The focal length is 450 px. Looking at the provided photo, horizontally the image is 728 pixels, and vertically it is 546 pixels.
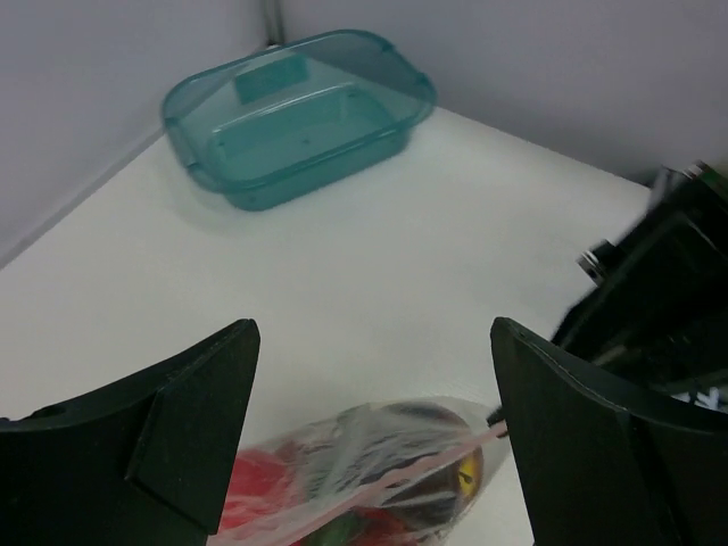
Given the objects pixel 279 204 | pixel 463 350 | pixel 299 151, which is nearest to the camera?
pixel 463 350

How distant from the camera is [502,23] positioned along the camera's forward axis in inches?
24.94

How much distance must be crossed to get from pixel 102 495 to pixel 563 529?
8.8 cm

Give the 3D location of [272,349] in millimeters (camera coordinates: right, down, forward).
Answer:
(-114, 89, 520)

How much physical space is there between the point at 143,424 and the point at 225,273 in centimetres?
51.7

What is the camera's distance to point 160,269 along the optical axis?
1.887 feet

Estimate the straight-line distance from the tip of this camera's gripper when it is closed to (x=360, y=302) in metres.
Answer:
0.405

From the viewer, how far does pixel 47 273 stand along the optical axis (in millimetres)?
570

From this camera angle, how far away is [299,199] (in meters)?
0.639

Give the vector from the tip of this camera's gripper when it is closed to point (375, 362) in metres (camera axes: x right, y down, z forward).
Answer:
(0.006, 0.083, 0.364)

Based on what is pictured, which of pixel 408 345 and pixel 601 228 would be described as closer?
pixel 408 345

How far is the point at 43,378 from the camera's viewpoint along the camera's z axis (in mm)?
497

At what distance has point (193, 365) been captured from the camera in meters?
0.101

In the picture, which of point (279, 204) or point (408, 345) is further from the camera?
point (279, 204)

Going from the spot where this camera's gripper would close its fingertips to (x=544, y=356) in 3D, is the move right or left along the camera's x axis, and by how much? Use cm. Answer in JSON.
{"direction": "right", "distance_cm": 4.1}

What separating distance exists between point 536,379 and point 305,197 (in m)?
0.567

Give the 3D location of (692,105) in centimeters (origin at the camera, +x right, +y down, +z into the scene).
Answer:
(43.2, -22.6, 58.8)

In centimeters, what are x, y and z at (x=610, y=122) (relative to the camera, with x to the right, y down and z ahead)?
(36.1, -22.7, 66.0)

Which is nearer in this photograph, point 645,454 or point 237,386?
point 645,454

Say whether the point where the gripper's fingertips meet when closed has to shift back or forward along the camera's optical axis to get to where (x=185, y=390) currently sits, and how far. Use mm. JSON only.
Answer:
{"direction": "back", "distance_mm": 55}

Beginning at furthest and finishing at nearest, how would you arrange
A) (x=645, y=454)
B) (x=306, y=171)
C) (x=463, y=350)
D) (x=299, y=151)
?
(x=299, y=151), (x=306, y=171), (x=463, y=350), (x=645, y=454)

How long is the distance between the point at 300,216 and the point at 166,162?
0.787 ft

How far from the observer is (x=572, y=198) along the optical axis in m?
0.649

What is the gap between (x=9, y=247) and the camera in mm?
595

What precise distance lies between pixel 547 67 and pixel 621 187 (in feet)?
0.686

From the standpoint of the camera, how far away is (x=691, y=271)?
144mm

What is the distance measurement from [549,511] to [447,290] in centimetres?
46.9
